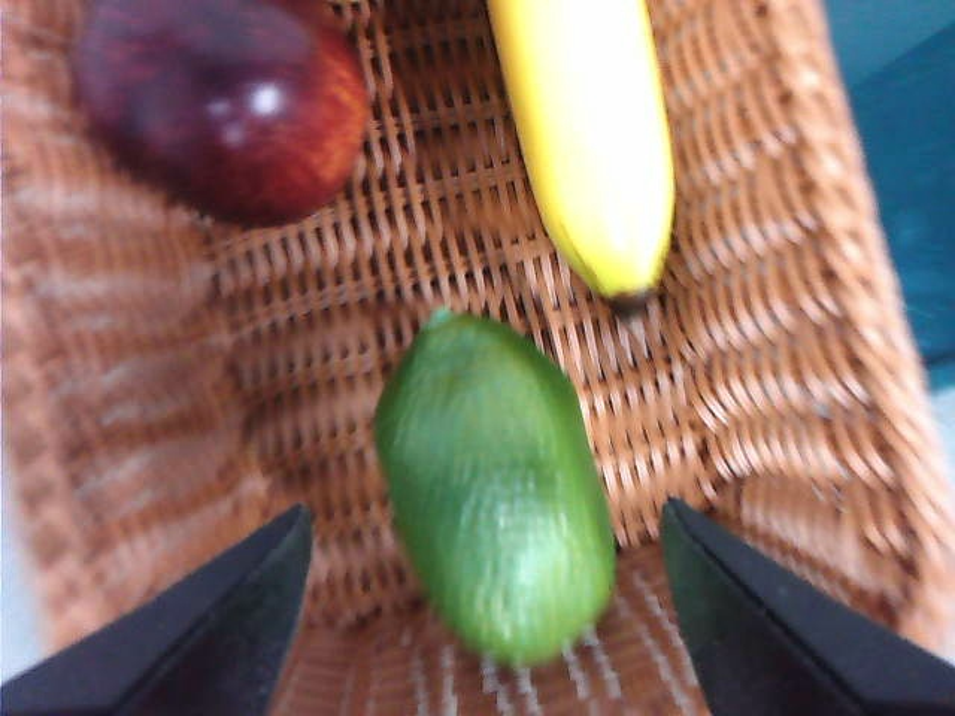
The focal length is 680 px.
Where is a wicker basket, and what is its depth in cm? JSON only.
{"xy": [197, 366], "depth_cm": 18.8}
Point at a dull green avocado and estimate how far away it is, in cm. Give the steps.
Location: (502, 521)
Opposite edges: (443, 309), (542, 660)
Apparent size = √((542 − 443)² + (660 − 309)²) = 365 px
Real size ≈ 8.8 cm
Distance = focal length × real size / apparent size = 680 × 8.8 / 365 = 16.4 cm
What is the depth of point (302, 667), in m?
0.187
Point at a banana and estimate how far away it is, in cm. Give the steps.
Location: (578, 60)
Opposite edges: (524, 158), (667, 131)
Apparent size = √((667 − 524)² + (158 − 131)²) = 146 px
Real size ≈ 3.7 cm
Distance = focal length × real size / apparent size = 680 × 3.7 / 146 = 17.2 cm
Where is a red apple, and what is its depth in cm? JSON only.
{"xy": [227, 100], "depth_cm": 14.8}
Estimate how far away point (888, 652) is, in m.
0.074
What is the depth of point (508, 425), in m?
0.153
